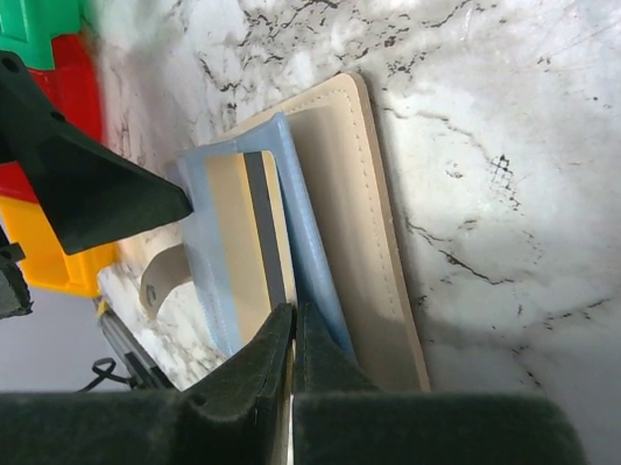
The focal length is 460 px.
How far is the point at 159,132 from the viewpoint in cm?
24.0

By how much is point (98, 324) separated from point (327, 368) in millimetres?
724

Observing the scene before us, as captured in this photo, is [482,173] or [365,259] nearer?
[482,173]

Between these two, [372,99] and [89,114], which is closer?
[372,99]

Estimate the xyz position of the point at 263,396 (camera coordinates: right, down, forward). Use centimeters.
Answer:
(-0.8, 2.7, 7.5)

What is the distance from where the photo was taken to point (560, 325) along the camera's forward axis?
84 mm

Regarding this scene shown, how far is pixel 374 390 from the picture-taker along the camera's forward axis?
79 millimetres

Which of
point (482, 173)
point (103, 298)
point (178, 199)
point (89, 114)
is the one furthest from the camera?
point (103, 298)

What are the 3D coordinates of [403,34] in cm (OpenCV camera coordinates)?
(1.9, -4.1, 9.6)

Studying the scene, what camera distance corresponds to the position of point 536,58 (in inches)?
2.98

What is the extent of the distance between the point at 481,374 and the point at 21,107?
218 mm

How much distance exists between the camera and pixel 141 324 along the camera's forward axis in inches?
17.58

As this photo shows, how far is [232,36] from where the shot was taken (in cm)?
15.3

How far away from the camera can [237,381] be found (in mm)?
83

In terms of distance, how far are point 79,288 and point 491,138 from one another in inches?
17.42

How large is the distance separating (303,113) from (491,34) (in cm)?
5.6

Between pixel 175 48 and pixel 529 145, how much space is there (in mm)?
159

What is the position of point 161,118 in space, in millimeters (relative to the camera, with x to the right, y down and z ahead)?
(-74, -56, 230)

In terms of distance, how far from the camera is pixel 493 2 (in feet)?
0.260

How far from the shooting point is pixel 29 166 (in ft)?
0.706

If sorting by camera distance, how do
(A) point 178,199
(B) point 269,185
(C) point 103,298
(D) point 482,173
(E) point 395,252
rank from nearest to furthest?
(D) point 482,173
(E) point 395,252
(B) point 269,185
(A) point 178,199
(C) point 103,298

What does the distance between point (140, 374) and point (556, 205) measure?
1.717ft
